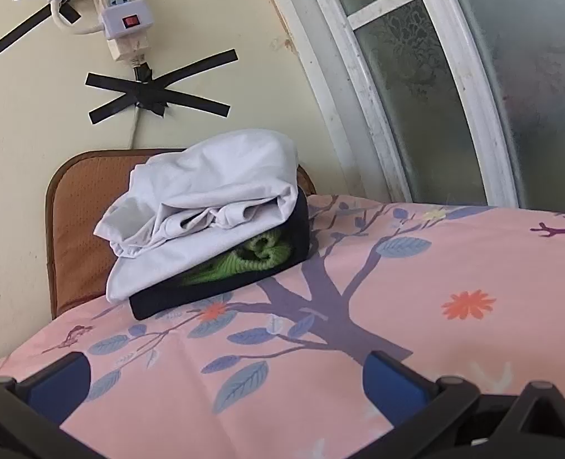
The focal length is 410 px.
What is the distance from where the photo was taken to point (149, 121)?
526 mm

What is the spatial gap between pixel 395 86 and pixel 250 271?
0.36 m

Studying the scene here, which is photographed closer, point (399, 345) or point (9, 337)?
point (399, 345)

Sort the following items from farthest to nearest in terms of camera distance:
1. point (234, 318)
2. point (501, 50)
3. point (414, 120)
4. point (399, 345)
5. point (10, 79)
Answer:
1. point (414, 120)
2. point (10, 79)
3. point (501, 50)
4. point (234, 318)
5. point (399, 345)

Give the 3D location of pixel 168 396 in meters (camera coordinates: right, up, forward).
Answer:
(-0.069, -0.104, 0.237)

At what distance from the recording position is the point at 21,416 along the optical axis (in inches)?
2.52

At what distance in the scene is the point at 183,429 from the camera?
0.661ft

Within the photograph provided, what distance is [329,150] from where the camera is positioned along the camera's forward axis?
0.65 m

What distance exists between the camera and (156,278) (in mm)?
351

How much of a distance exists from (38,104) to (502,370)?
0.56 m

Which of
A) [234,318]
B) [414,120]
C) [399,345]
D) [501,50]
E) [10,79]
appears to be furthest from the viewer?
[414,120]

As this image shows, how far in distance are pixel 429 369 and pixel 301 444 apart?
0.228 ft

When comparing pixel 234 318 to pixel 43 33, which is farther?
pixel 43 33

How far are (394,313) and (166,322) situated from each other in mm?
191

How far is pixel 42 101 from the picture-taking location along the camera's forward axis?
1.511 ft

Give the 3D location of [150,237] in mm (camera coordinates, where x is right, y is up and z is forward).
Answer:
(-120, -6, 368)

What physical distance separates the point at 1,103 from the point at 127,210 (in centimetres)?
26.2

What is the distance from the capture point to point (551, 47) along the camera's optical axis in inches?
11.74

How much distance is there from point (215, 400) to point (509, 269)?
19.5 centimetres

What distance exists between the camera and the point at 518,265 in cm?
23.6

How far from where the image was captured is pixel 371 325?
240mm

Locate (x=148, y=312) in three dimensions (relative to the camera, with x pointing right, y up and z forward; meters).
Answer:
(-0.122, -0.076, 0.364)

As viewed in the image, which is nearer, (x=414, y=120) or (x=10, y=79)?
(x=10, y=79)
